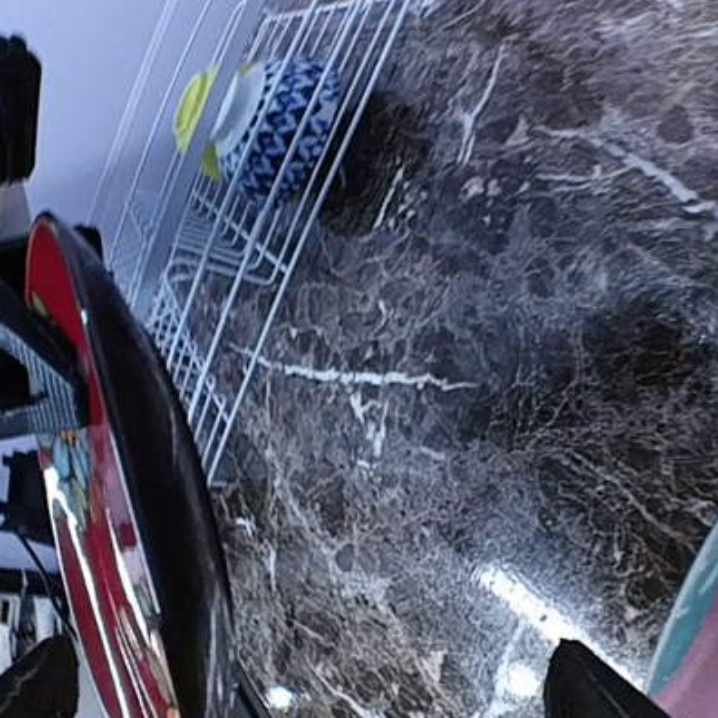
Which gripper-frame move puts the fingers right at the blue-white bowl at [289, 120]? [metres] left: 0.015 / up: 0.067 / forward: 0.327
